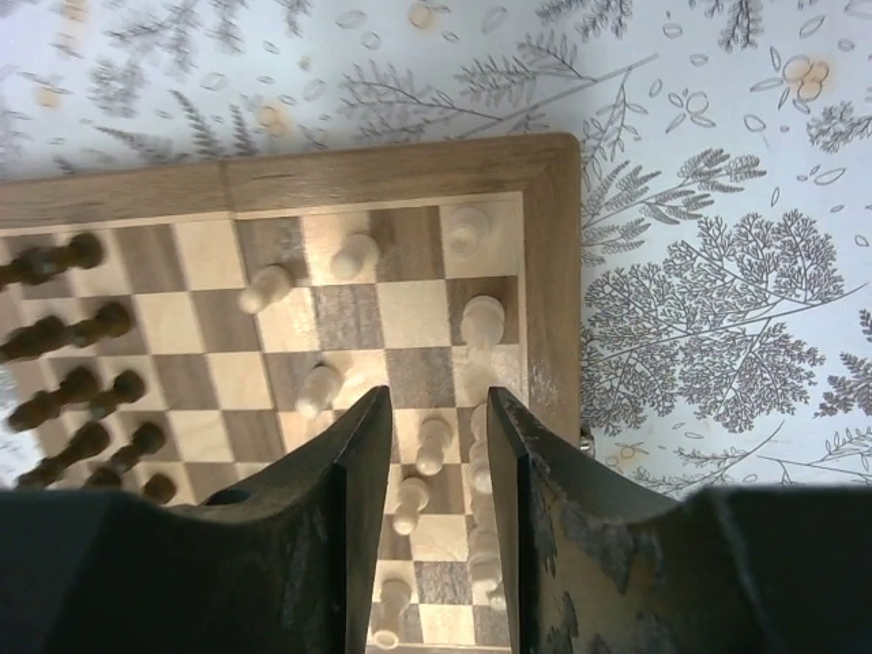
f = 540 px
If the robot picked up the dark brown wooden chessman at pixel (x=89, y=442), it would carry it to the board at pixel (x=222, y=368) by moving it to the right in the frame.
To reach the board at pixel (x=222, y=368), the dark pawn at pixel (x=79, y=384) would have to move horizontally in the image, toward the right.
